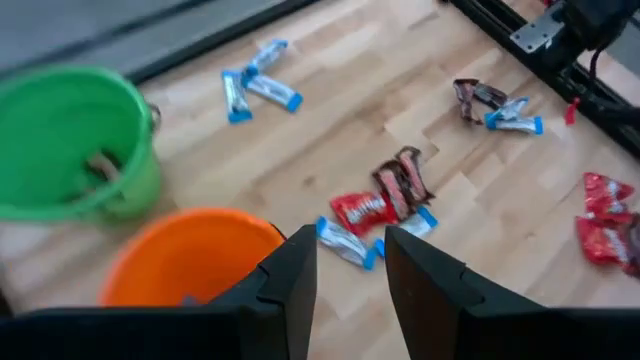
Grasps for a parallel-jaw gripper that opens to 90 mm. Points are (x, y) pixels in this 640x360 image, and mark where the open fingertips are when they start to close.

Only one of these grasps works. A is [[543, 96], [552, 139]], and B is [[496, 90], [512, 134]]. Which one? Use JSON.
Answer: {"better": "B", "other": "misses"}

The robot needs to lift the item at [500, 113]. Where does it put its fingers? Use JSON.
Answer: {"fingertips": [[443, 101], [481, 106]]}

